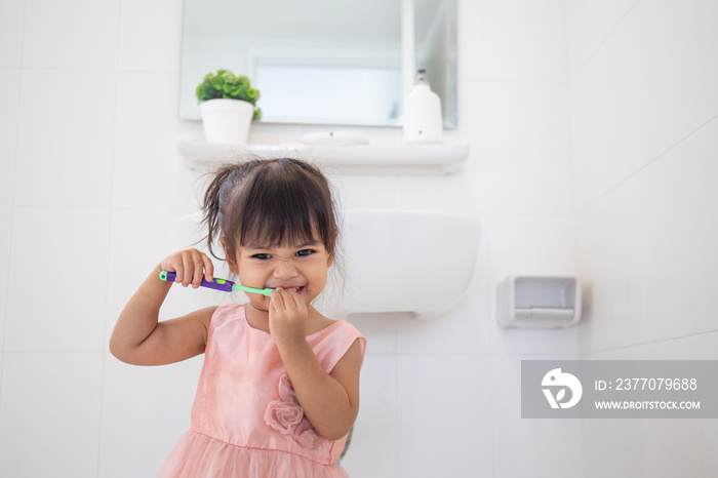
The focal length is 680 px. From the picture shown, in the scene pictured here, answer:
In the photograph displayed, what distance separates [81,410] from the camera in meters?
1.63

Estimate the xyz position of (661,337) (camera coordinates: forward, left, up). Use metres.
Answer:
(1.29, -0.57, -0.19)

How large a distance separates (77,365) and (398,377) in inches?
30.6

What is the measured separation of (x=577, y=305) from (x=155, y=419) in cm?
105

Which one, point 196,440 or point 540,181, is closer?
point 196,440

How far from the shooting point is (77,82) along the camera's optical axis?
1.79 metres

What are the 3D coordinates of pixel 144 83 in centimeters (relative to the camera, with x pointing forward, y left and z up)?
(180, 56, 41)

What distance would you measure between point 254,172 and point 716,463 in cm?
86

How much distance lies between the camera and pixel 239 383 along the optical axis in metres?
1.02

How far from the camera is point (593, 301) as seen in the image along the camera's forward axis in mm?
1636

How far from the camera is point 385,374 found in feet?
5.50

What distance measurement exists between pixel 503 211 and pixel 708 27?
744 mm

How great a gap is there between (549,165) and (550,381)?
56cm

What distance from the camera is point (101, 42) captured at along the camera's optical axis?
1808mm

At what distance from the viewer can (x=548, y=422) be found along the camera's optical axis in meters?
1.68

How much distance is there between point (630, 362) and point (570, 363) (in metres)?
0.29

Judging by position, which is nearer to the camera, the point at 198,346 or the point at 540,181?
the point at 198,346

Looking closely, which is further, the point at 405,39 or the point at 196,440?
the point at 405,39

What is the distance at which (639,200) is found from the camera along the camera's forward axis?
1.38 meters

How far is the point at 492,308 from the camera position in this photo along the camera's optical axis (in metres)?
1.73

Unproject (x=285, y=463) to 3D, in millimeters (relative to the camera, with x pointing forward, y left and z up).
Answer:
(958, 103, -314)
